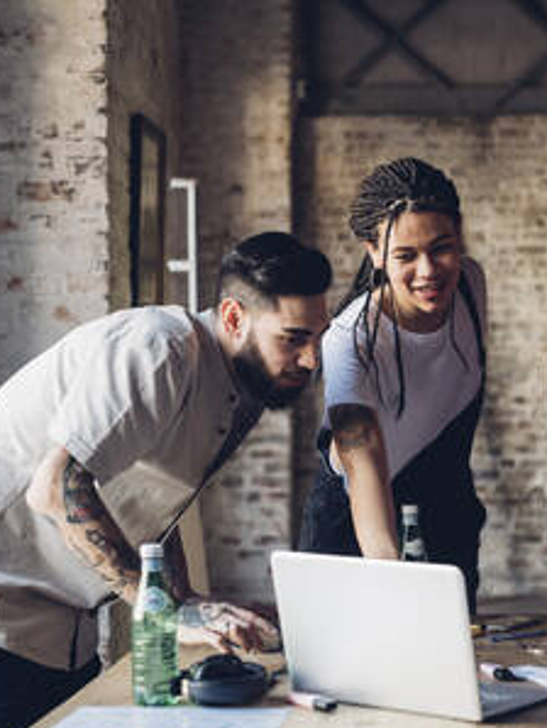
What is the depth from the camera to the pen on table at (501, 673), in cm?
225.3
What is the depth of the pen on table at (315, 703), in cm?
202.9
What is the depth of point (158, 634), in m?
2.084
